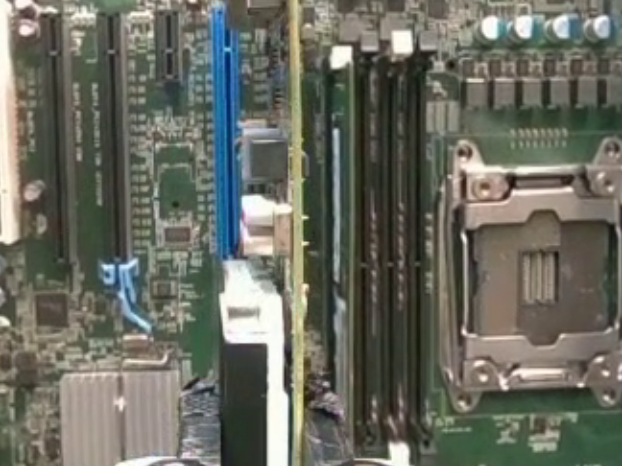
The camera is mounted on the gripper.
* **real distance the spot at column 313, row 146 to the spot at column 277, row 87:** 2.6 cm
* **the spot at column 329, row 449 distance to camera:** 13.0 cm
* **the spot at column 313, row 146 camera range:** 28.0 cm
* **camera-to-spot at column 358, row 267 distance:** 28.4 cm
